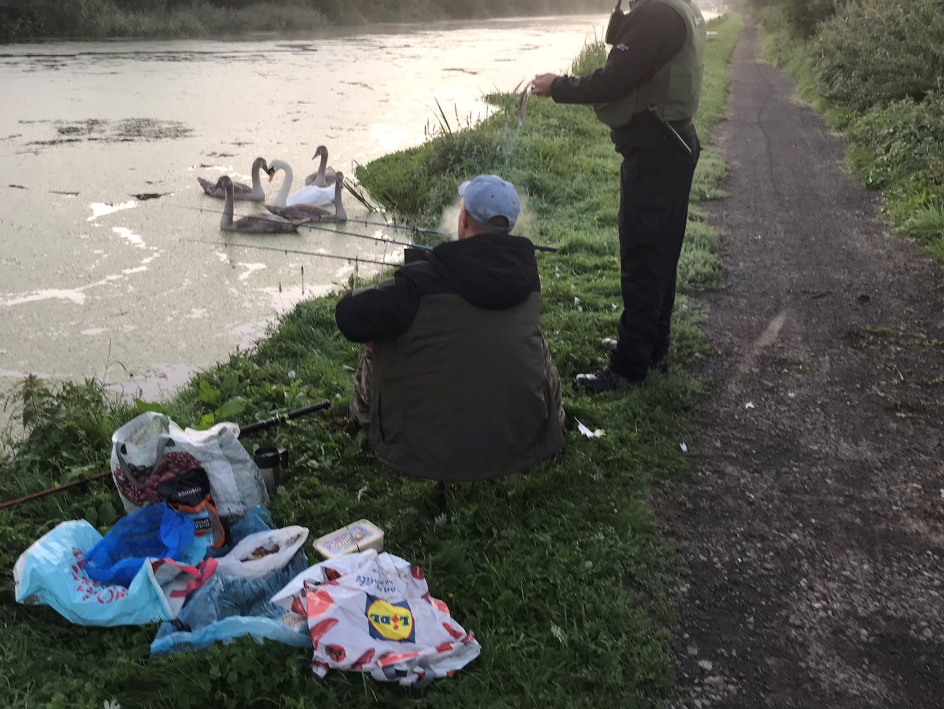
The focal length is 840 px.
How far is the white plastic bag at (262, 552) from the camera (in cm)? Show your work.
Edges: (217, 569), (308, 529)
True size ≈ 34.8 cm
Size in the image = √((308 − 217)² + (569 − 529)²) = 99 px
Distance = focal length × true size / size in the image = 840 × 34.8 / 99 = 295.3 cm
